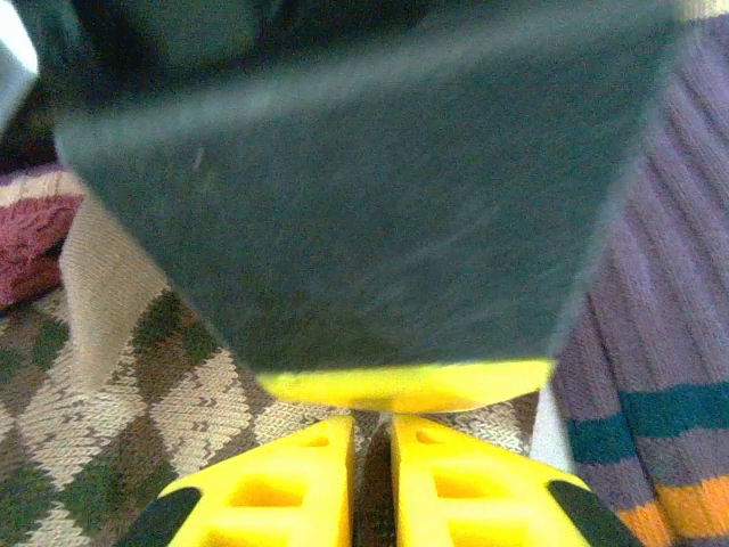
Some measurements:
the checkered sock at (137, 388) lateral offset from jaws (centimetres) = left: 6.2
Cam-frame TCP up/down to face the purple ribbed sock at (649, 331) = up
lateral correction for the purple ribbed sock at (649, 331) = right
tool tip to the purple ribbed sock at (649, 331) along axis (centimetres) = 2.1
measured depth of the checkered sock at (137, 388) (centimetres) = 11.8
